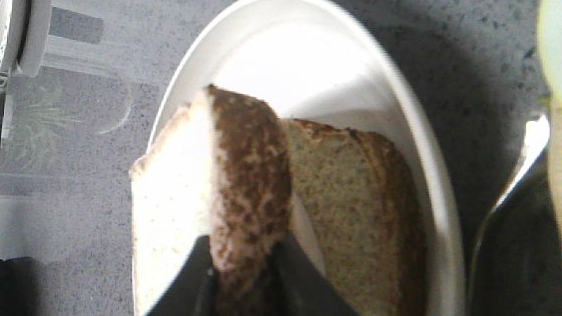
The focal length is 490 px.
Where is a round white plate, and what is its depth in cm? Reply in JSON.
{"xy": [285, 47], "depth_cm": 19.8}
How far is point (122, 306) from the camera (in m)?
0.330
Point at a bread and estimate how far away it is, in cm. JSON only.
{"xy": [352, 179], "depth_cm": 14.3}
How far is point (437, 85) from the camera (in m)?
0.146
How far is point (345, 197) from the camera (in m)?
0.144
